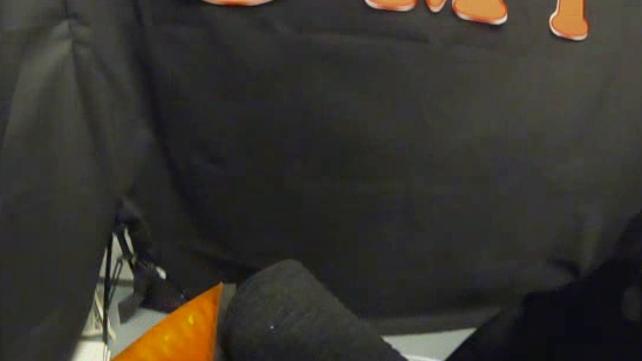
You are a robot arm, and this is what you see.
Range to the surface at (415, 205) in cm? Just the number.
90.2

Compute the depth of the black curtain wall seen at (387, 157) in camera coordinates. I need it in cm. Just the number.
84.0

which of the surface at (394, 293) and the surface at (145, 208) does the camera see from farther away
surface at (394, 293)

